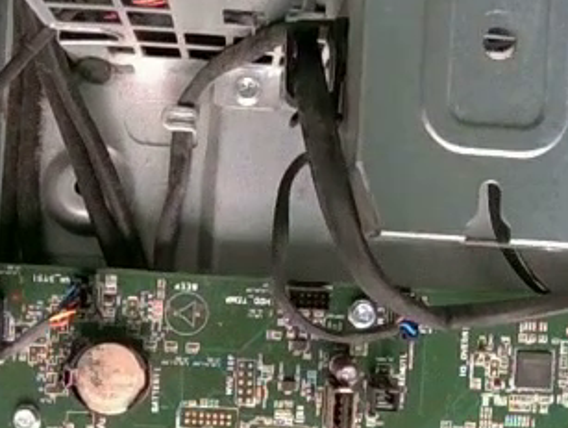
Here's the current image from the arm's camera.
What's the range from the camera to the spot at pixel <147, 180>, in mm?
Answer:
I'd say 228 mm.
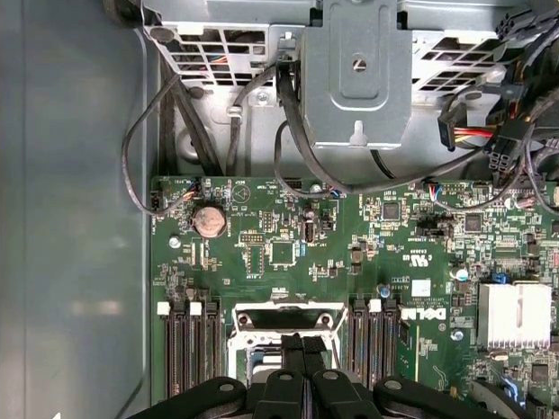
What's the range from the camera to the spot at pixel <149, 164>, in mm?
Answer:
I'd say 237 mm.
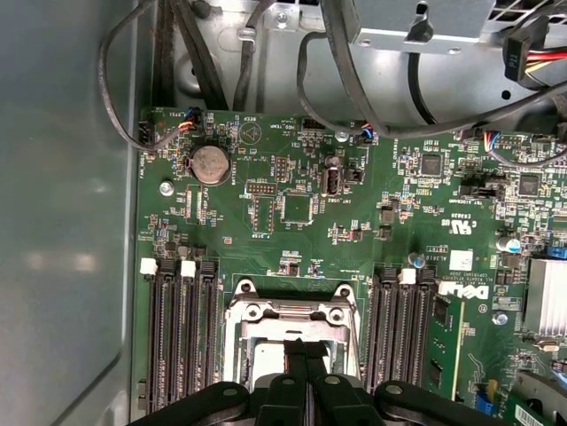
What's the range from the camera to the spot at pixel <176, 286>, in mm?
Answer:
I'd say 191 mm.
